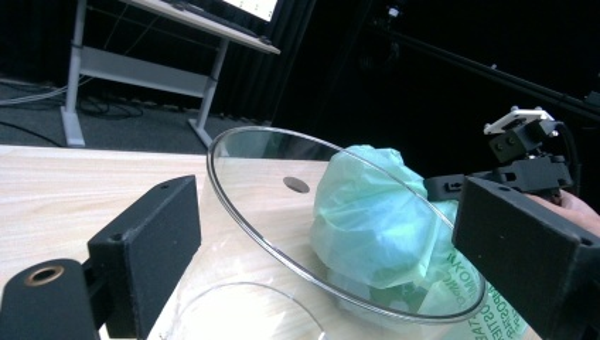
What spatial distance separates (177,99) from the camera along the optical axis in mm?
2408

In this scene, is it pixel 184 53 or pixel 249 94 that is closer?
pixel 184 53

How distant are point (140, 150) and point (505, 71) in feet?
5.84

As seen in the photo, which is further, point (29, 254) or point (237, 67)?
point (237, 67)

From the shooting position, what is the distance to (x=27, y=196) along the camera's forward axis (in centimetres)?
28.4

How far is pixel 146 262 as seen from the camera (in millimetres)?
67

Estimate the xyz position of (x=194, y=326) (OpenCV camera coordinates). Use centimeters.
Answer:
(-4.5, 6.7, 13.1)

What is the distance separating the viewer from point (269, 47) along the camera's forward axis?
75.46 inches

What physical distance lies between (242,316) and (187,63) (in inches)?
96.05

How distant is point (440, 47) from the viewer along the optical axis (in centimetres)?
135.2

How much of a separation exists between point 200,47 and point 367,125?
143.7 centimetres

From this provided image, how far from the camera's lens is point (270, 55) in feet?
8.51

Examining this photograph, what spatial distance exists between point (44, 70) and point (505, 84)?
244.9 cm

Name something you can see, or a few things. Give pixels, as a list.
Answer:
- green bag (375,218)

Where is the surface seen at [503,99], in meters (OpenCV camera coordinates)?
(0.779, -0.270, 1.171)

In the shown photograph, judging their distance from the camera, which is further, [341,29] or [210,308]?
[341,29]

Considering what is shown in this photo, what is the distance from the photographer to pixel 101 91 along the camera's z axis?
207.2 centimetres

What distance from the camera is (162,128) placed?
6.669 feet
